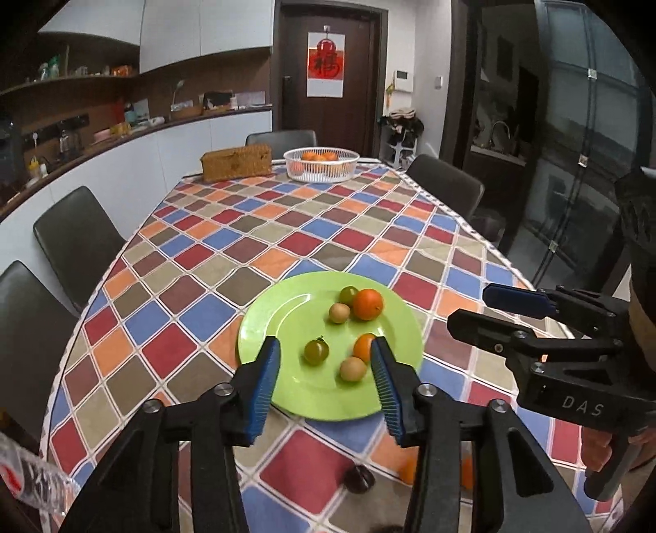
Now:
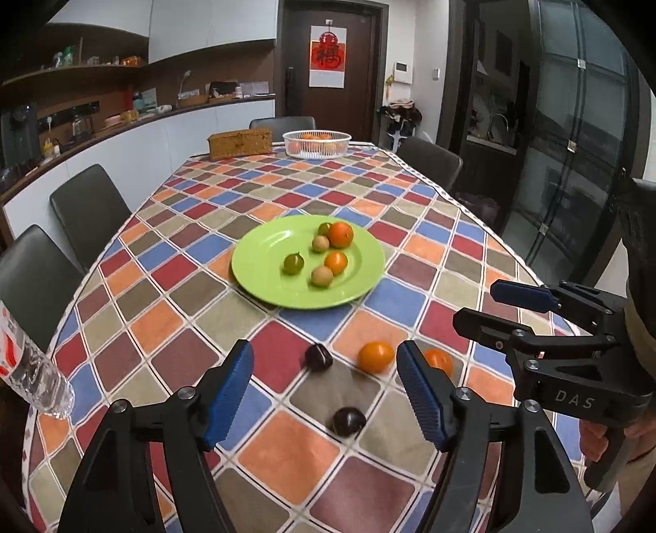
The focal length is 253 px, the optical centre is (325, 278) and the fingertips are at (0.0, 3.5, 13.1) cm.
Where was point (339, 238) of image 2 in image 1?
[367, 311]
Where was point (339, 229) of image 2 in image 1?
[367, 300]
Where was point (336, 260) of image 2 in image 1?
[367, 345]
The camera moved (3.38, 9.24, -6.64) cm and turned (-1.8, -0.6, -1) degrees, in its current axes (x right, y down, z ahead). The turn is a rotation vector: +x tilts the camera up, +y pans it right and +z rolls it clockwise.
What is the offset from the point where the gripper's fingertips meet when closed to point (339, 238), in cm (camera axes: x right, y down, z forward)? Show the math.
Match in image 1: (367, 311)
Lens distortion: small
With the camera's turn undone = (367, 311) rotated by (1.8, 0.6, 1) degrees = (369, 304)
Parallax in y = 304 - 238 = 66 px
Pixels from centre = 304 - 278 = 26 px
Depth = (focal length * move down - pixels from centre * move ahead) / parallax = (253 * 9.24 - 26 * (-6.64)) / 66 = (2337.72 - (-172.64)) / 66 = 2510.36 / 66 = 38.0 cm
Right of the camera: about 2.2 cm
Down from the camera: about -6.2 cm
Offset = (right, down, depth) - fingertips = (2.2, -6.2, 38.0) - (0.0, 3.5, 13.1) = (2.2, -9.7, 24.9) cm
Between the fingers? no
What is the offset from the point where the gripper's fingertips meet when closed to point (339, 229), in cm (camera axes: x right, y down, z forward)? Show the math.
Match in image 1: (367, 300)
Lens distortion: small
With the camera's turn undone = (367, 300) rotated by (1.8, 0.6, 1) degrees = (369, 293)
Parallax in y = 293 - 229 = 64 px
Pixels from centre = 293 - 278 = 15 px
Depth = (focal length * move down - pixels from centre * move ahead) / parallax = (253 * 9.24 - 15 * (-6.64)) / 64 = (2337.72 - (-99.6)) / 64 = 2437.32 / 64 = 38.1 cm
Right of the camera: about 2.2 cm
Down from the camera: about -7.5 cm
Offset = (right, down, depth) - fingertips = (2.2, -7.5, 38.1) - (0.0, 3.5, 13.1) = (2.2, -11.0, 25.0) cm
Between the fingers? no
